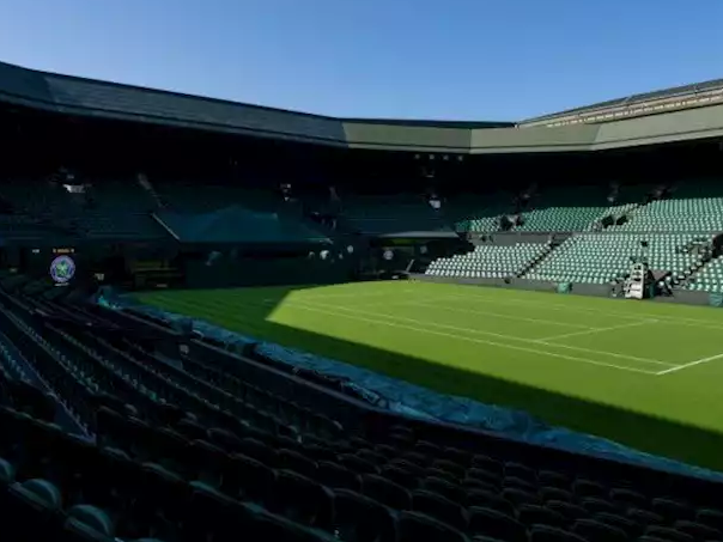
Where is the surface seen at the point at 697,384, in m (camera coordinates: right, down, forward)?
(7.21, 2.44, 14.19)

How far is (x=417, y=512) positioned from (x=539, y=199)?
159 feet

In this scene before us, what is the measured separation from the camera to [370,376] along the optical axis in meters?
15.4

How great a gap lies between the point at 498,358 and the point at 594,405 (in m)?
5.05

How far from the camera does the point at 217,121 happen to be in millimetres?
43098

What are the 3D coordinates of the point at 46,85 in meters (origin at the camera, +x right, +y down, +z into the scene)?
(-16.06, -9.81, 38.28)

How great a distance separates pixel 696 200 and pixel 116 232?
32977 mm

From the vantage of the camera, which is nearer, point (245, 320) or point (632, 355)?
point (632, 355)

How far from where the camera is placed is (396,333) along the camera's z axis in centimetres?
2239

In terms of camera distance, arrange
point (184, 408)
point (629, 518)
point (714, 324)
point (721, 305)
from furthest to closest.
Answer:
point (721, 305) → point (714, 324) → point (184, 408) → point (629, 518)

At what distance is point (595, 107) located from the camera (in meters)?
57.3

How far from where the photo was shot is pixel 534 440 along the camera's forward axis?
932 centimetres

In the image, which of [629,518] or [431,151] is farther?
[431,151]

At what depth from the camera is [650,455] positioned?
31.2ft

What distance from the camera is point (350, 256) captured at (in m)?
45.7

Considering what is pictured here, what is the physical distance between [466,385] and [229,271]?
1104 inches

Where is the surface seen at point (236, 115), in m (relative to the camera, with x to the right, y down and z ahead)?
(-7.57, -9.87, 44.48)

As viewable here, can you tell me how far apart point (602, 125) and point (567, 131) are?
2.44 metres

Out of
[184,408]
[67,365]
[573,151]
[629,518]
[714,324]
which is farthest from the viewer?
[573,151]

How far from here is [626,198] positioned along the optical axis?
44825 mm

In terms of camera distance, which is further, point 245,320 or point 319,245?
point 319,245

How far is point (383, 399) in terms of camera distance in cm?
1208

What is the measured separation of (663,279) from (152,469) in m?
30.8
